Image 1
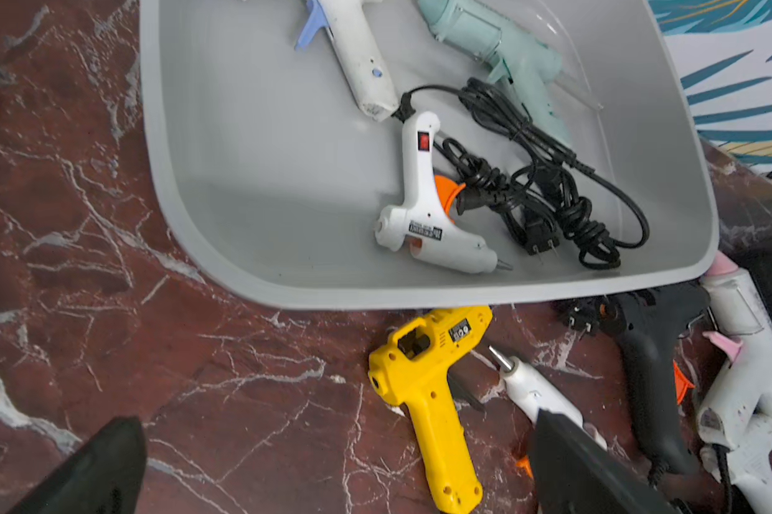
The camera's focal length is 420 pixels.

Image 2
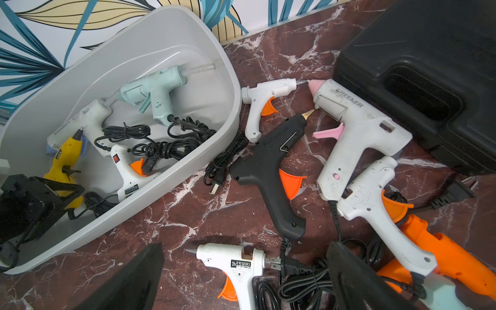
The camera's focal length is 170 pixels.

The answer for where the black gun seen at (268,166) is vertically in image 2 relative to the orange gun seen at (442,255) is up.
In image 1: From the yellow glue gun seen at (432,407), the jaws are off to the left as seen in the photo.
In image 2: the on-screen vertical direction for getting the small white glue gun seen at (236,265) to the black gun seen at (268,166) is up
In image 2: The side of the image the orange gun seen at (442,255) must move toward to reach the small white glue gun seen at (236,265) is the left.
